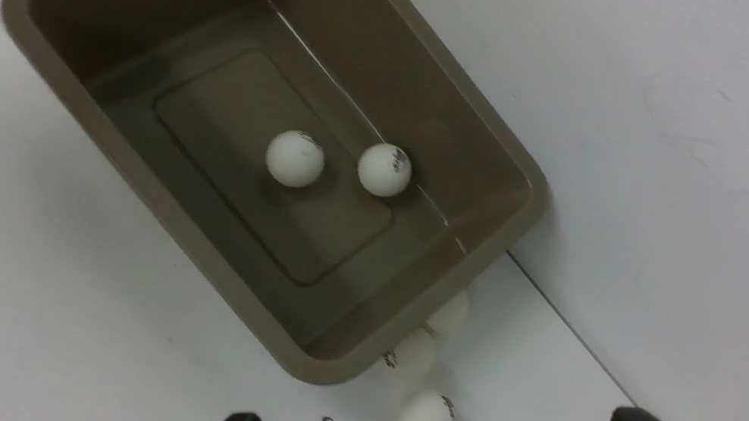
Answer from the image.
need width of the ball at [294, 154]
roughly 1.5 in
The ball at [294, 154] — depth?
roughly 18.3 in
